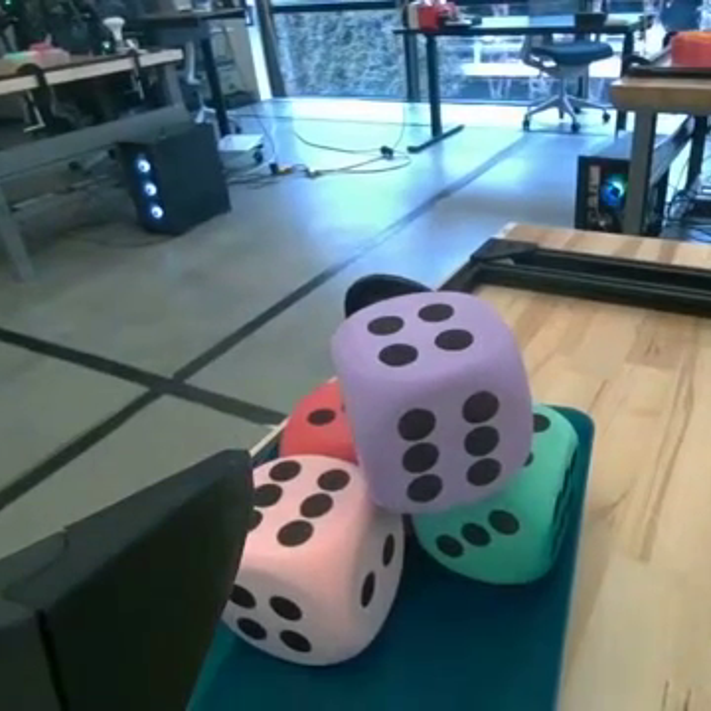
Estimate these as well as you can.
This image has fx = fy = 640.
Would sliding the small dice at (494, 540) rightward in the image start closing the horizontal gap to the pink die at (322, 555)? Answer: No
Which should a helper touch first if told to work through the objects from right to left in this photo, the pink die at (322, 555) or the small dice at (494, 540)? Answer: The small dice
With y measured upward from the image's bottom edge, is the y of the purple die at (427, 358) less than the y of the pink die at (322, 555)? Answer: No
